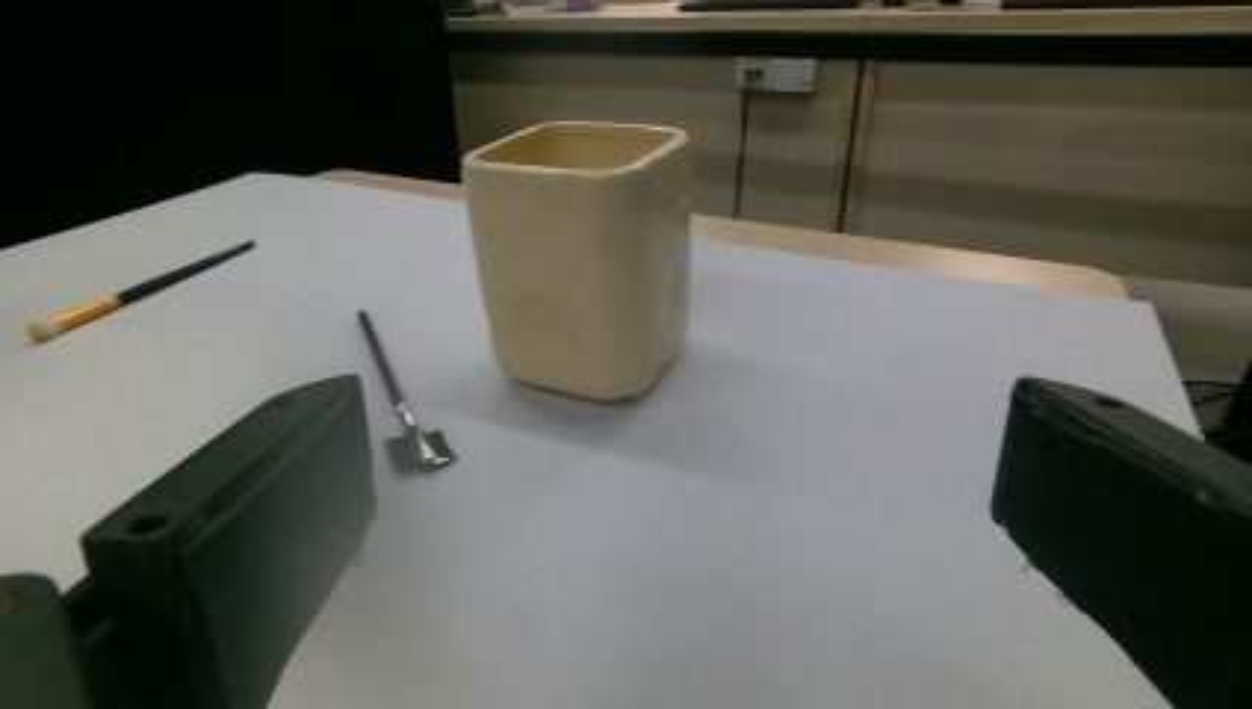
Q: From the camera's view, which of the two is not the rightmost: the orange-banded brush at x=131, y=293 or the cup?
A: The orange-banded brush
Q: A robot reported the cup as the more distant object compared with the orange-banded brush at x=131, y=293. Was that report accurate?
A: No
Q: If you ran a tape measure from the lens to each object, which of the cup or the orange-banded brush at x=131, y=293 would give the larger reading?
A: The orange-banded brush
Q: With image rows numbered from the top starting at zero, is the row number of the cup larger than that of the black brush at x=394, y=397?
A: No
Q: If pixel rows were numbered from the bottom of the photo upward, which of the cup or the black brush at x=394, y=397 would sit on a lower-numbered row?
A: The black brush
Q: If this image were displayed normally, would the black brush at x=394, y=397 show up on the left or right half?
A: Left
